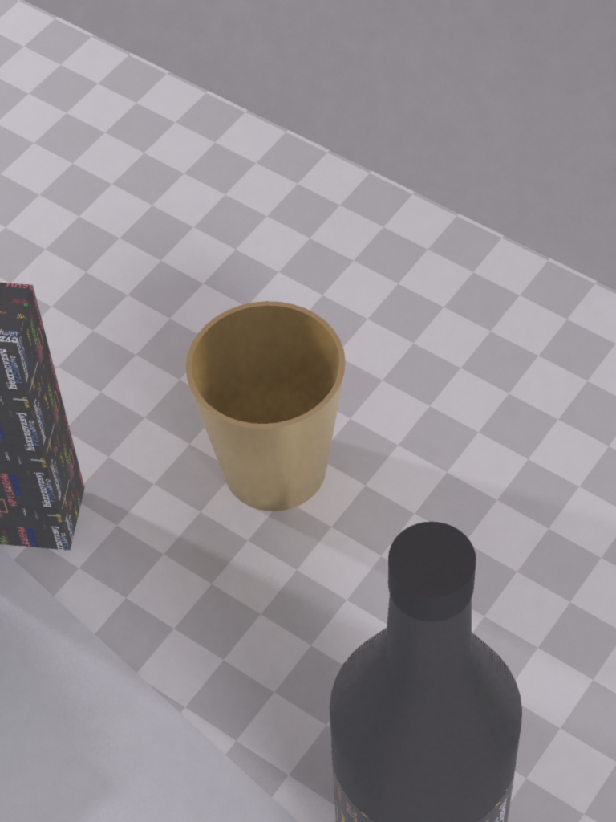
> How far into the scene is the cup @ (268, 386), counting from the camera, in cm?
Estimated at 96.9 centimetres.
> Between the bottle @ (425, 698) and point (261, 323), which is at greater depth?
Point (261, 323), I'd say.
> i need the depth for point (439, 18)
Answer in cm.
Approximately 239.9 centimetres.
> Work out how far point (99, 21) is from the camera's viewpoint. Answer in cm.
Estimated at 242.0 centimetres.
